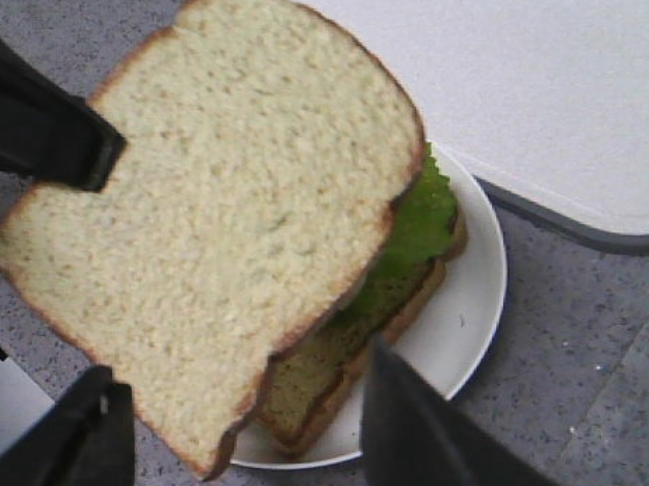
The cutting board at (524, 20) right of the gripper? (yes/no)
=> yes
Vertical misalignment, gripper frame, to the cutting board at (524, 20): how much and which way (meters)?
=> up: 0.040
